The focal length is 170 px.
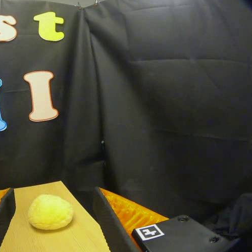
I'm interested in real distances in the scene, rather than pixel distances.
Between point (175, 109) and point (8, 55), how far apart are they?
900 mm

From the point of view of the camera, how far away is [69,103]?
2.766 ft

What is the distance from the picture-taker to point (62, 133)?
2.811 ft

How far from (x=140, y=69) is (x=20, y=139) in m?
0.75

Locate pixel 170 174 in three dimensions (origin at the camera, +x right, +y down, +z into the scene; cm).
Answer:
(25.7, 28.0, 81.5)

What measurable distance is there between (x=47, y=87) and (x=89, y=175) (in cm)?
64.4

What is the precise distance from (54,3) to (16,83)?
0.77 meters

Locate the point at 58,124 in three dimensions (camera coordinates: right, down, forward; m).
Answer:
(-0.368, -0.009, 0.825)

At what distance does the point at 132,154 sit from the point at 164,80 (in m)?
0.46

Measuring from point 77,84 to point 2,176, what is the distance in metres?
0.71

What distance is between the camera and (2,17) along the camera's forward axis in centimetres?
52.0

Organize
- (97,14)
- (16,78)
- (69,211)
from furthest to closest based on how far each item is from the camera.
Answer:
(97,14), (16,78), (69,211)

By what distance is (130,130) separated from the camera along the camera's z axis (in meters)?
0.88

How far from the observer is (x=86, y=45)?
874mm

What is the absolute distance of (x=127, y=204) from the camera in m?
0.12

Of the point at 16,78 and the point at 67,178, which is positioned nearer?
the point at 16,78

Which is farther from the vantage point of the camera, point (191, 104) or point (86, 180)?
point (86, 180)

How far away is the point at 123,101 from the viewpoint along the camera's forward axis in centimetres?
87.5

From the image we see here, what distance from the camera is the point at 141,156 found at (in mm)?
868

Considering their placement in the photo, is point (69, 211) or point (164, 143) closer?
point (69, 211)

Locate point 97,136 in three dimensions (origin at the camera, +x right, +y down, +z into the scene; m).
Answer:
(-0.165, 0.073, 0.921)

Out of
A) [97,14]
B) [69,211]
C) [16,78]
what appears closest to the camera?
[69,211]

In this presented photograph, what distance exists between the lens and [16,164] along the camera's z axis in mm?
662
